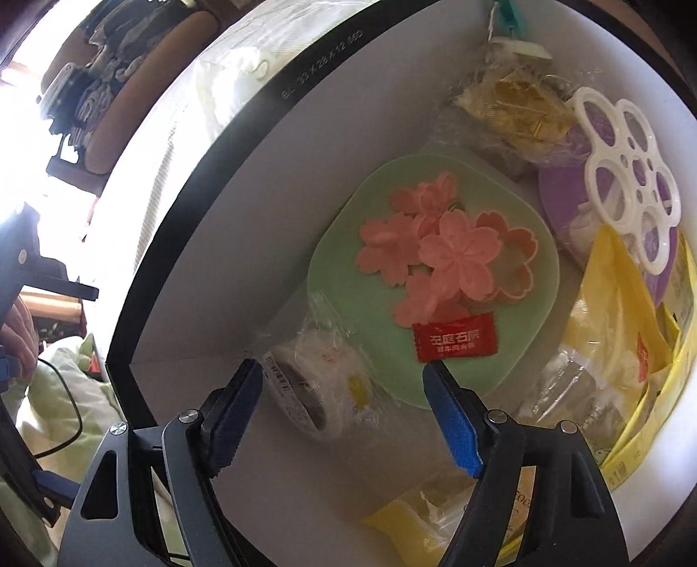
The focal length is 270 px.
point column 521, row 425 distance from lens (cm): 6.1
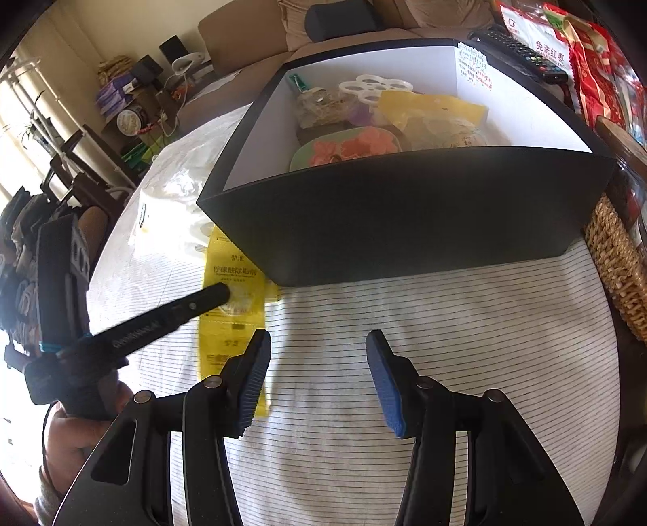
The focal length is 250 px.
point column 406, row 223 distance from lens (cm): 13.9
